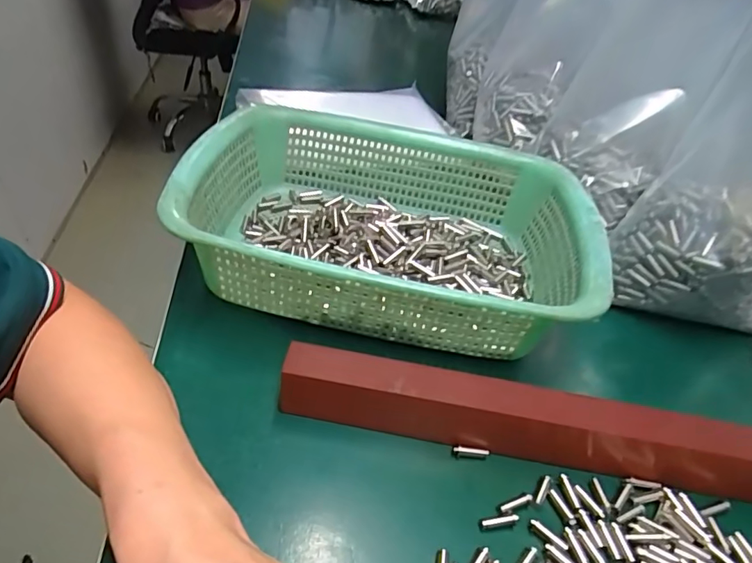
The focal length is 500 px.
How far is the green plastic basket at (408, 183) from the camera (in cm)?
38.9
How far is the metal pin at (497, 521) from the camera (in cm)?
26.6
